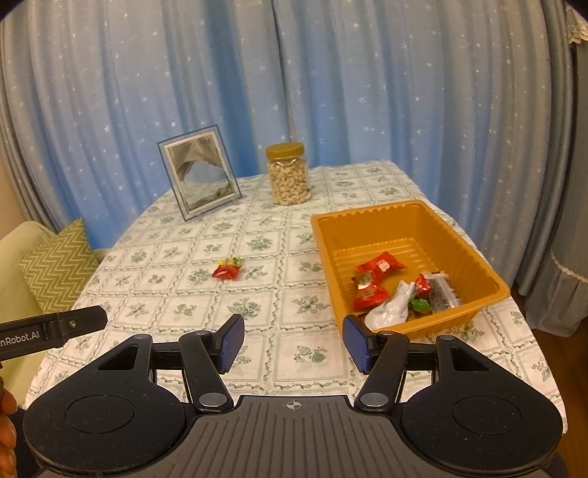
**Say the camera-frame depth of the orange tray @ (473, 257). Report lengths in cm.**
approximately 31.4 centimeters

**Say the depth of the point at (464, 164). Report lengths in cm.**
approximately 83.0 centimeters

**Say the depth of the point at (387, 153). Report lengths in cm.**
approximately 86.0 centimeters

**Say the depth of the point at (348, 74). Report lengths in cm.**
approximately 73.9 centimeters

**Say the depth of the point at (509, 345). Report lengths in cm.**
approximately 25.5 centimeters

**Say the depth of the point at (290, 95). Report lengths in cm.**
approximately 77.7 centimeters

